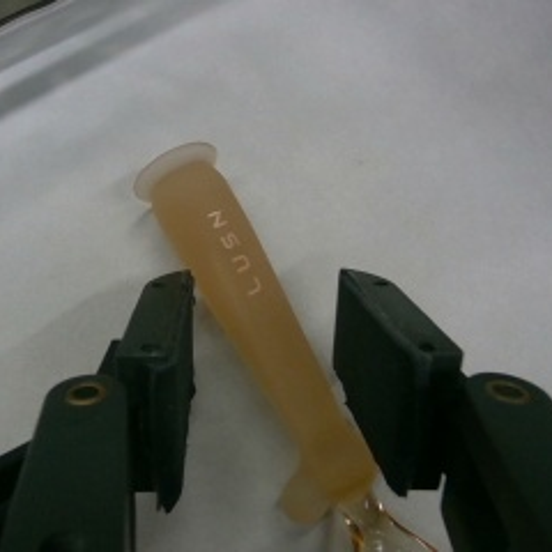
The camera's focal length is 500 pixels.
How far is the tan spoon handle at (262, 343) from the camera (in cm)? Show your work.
Physical size ≈ 8.8 cm
Edge pixels: (170, 150), (337, 501)
Size in the image = √((337 - 170)² + (501 - 150)²) = 389 px
Distance from the camera = focal length · physical size / size in the image = 500 · 8.8 / 389 = 11.3 cm
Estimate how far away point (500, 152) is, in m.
0.140
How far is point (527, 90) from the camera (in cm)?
14.9
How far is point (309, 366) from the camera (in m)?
0.100
